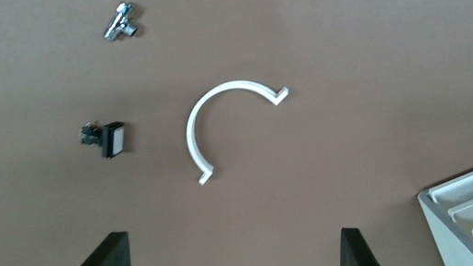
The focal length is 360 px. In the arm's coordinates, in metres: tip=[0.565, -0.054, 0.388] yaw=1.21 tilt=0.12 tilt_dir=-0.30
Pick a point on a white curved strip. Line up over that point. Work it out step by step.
White curved strip: at (263, 90)
Spot straight below the gripper: (250, 90)
Error right in the picture ≈ 0.020 m
Error up in the picture ≈ -0.001 m
Picture right, in the arm's axes = (cos(yaw), sin(yaw)) = (cos(1.21), sin(1.21)) = (0.353, 0.936)
Picture up, in the arm's axes = (-sin(yaw), cos(yaw)) = (-0.936, 0.353)
Move = error right * picture right + error up * picture up = 0.020 * (0.353, 0.936) + (-0.001) * (-0.936, 0.353) = (0.008, 0.018) m
Target = tip + move = (0.565, -0.054) + (0.008, 0.018) = (0.573, -0.036) m
Distance to move = sqrt(0.008^2 + 0.018^2) = 0.01970 m
Lined up before the move (within 0.02 m)? 0.01970 < 0.02, so yes
